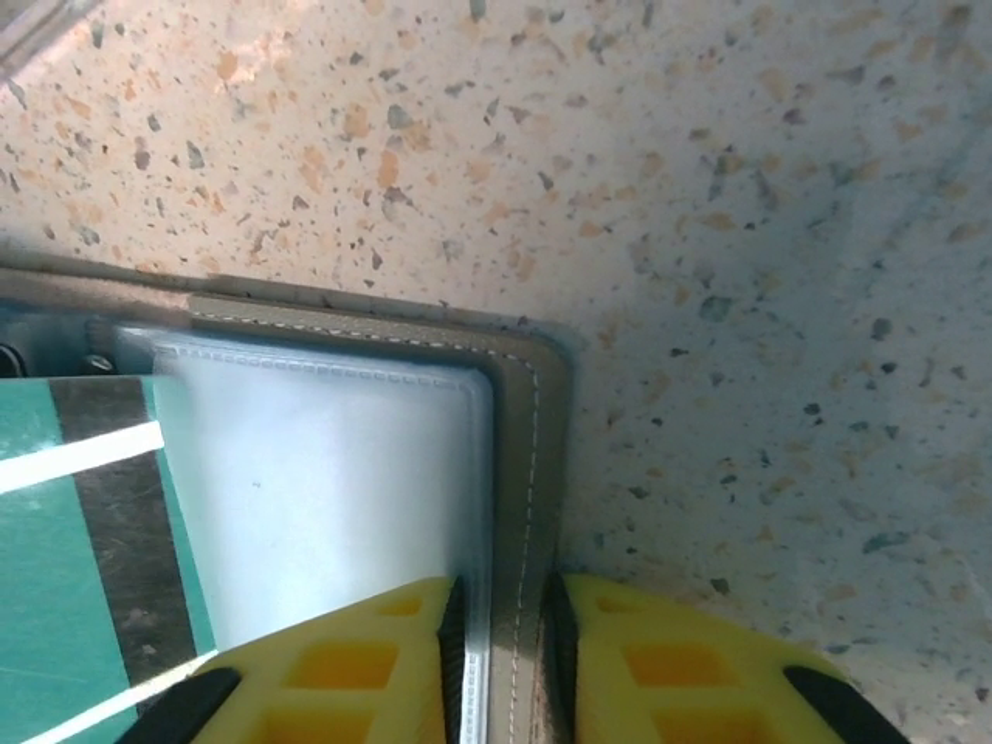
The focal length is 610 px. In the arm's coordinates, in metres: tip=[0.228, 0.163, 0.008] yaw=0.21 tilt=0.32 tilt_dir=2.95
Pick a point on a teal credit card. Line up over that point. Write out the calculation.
Teal credit card: at (101, 608)
Going straight down, the gripper lands at: (507, 603)
Error right in the image: about -0.057 m
Error up in the image: about 0.002 m
Image right, in the arm's axes = (cos(yaw), sin(yaw)) = (cos(0.21), sin(0.21)) = (0.978, 0.208)
Image up, in the arm's axes = (-sin(yaw), cos(yaw)) = (-0.208, 0.978)
Move = error right * image right + error up * image up = -0.057 * (0.978, 0.208) + 0.002 * (-0.208, 0.978) = (-0.056, -0.010) m
New position = tip + move = (0.228, 0.163) + (-0.056, -0.010) = (0.172, 0.153) m
Distance to move = sqrt((-0.056)^2 + (-0.010)^2) = 0.057 m
Lined up to begin with (within 0.02 m)? 0.057 >= 0.02, so no
